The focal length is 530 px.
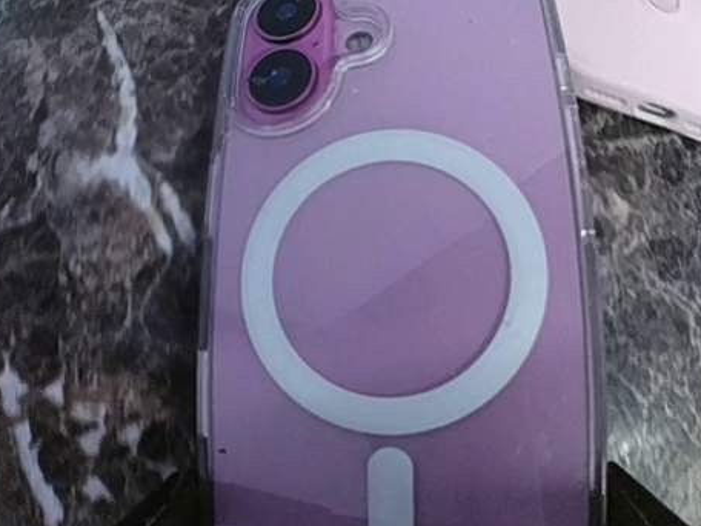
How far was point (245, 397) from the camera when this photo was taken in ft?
0.304

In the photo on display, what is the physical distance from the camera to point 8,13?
0.115 metres

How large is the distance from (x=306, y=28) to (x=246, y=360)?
0.224 ft

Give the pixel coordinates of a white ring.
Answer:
[394, 282]

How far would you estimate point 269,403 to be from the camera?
0.300 feet

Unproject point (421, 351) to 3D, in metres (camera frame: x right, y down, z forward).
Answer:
(0.012, 0.015, 0.088)

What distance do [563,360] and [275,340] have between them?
0.164 ft

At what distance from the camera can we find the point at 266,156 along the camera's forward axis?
101mm

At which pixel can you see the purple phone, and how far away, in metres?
(397, 312), 0.090 metres

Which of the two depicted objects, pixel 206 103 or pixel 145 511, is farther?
pixel 206 103

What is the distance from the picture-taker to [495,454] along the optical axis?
82 millimetres

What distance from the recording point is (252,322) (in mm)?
95

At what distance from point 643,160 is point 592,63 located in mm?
41

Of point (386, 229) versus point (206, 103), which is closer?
point (386, 229)

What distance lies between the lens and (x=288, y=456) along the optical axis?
0.292 feet

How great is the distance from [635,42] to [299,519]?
131 millimetres

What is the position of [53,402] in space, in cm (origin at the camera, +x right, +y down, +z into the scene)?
(-6.7, 3.2, 10.3)

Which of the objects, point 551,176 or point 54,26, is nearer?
point 551,176

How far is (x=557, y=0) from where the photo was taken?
109 mm
